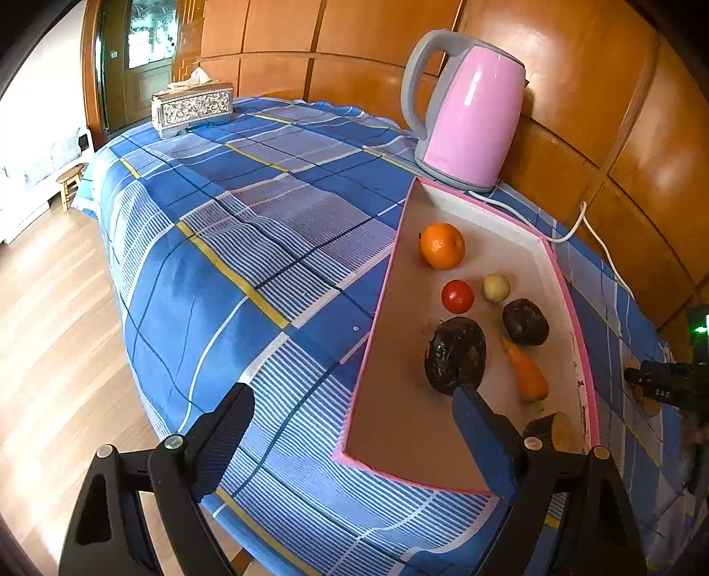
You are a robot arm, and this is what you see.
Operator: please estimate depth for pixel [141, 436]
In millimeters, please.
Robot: 494 millimeters.
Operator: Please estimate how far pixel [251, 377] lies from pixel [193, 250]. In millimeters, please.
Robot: It comes to 122 millimeters.
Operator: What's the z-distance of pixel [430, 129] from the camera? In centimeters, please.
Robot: Roughly 32.7 centimeters.
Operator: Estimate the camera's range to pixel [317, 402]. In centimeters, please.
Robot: 14.8 centimeters, roughly.
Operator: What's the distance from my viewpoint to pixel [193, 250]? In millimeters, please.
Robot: Around 196 millimeters.
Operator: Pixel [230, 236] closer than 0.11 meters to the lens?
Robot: no
